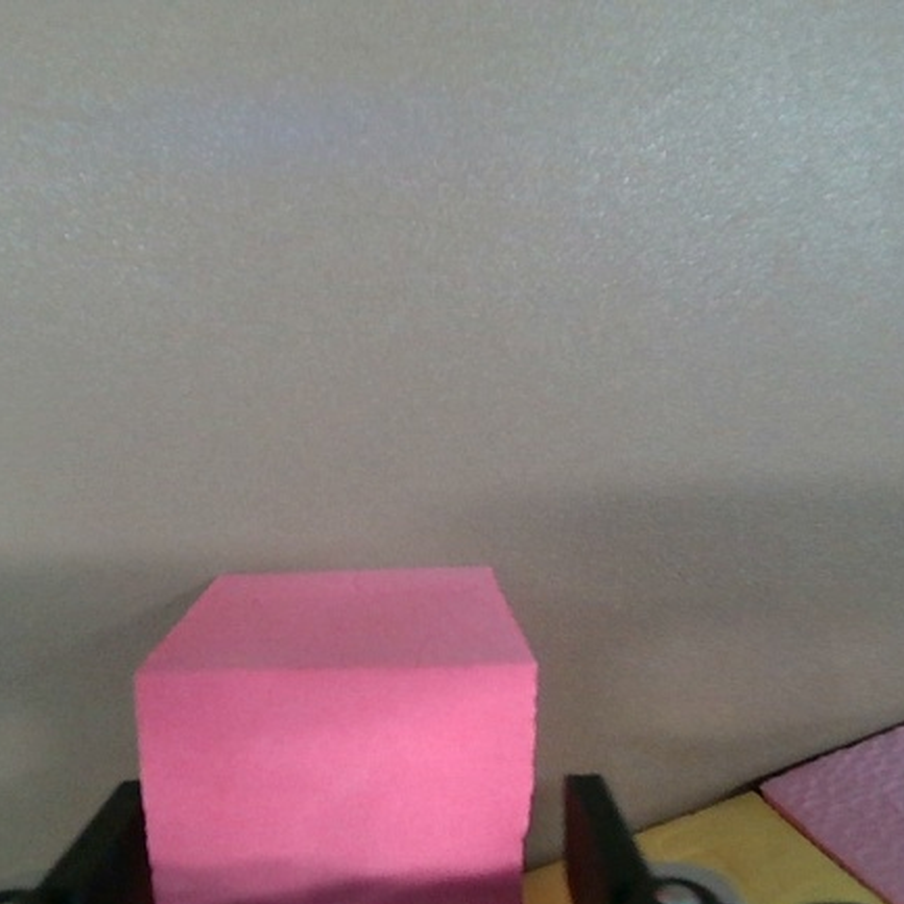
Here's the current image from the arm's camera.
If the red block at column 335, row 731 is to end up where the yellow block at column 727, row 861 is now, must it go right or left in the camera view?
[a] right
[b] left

[a] right

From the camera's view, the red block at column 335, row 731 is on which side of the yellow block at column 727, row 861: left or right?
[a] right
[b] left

[b] left

